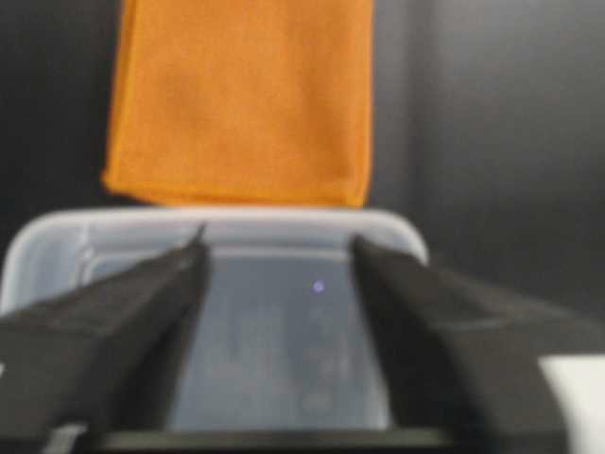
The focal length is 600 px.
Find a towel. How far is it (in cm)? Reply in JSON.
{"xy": [242, 100], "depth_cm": 36.3}
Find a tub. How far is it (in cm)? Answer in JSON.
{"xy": [218, 227], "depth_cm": 32.1}
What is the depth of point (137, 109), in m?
0.363
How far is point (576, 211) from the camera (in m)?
0.363
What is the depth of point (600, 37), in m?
0.382
